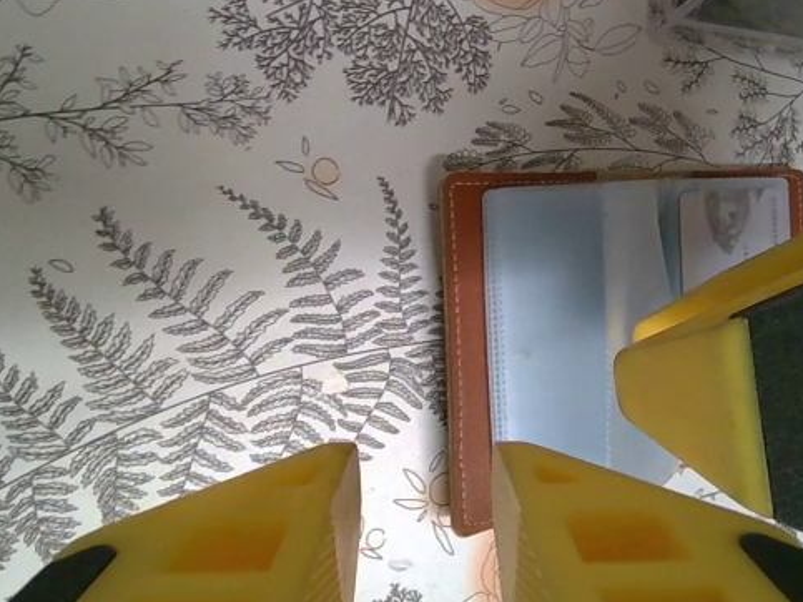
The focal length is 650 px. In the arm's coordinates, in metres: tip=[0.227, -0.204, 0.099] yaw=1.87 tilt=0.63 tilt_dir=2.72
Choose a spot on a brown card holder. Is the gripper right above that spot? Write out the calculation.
Brown card holder: pixel (463, 190)
Spot straight below the gripper: (284, 366)
Offset right in the picture ≈ 0.050 m
Offset up in the picture ≈ 0.046 m
Picture right, in the arm's axes = (cos(yaw), sin(yaw)) = (cos(1.87), sin(1.87)) = (-0.295, 0.956)
Picture up, in the arm's axes = (-sin(yaw), cos(yaw)) = (-0.956, -0.295)
Move = offset right × picture right + offset up × picture up = 0.050 × (-0.295, 0.956) + 0.046 × (-0.956, -0.295) = (-0.059, 0.034) m
Target = tip + move = (0.227, -0.204) + (-0.059, 0.034) = (0.168, -0.170) m
Length of the move = √((-0.059)² + 0.034²) = 0.068 m
Lined up (within 0.02 m)? 0.068 ≥ 0.02, so no
